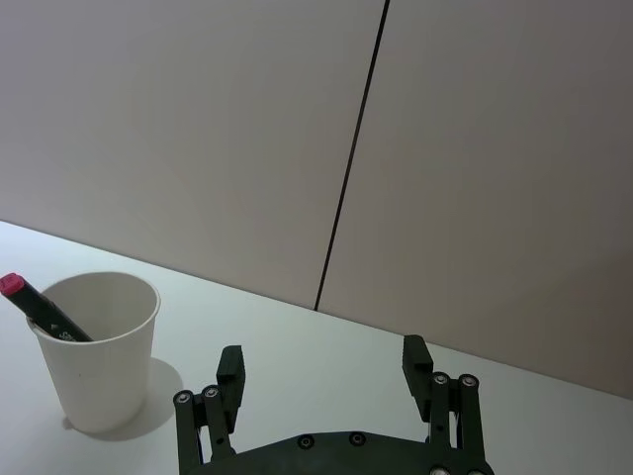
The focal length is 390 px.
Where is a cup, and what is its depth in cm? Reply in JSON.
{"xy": [100, 375], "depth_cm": 27.9}
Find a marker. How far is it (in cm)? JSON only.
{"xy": [45, 314], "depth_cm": 26.6}
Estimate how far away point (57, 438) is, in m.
0.32
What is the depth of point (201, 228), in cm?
50.8
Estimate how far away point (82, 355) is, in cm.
26.2
